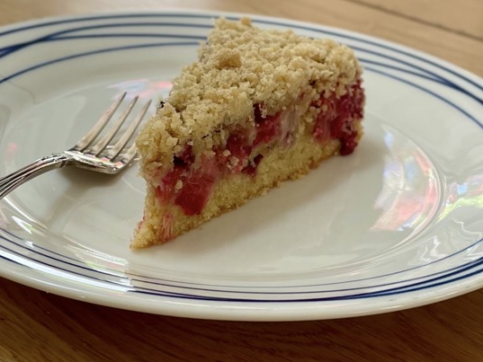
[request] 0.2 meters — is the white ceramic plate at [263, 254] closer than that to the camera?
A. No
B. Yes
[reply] A
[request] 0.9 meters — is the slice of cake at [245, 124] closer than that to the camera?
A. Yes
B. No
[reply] A
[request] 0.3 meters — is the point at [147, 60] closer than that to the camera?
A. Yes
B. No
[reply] B
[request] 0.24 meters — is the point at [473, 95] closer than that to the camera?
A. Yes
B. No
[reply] B
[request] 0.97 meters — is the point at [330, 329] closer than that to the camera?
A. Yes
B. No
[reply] A
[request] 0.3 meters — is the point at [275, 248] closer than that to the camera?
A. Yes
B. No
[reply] B
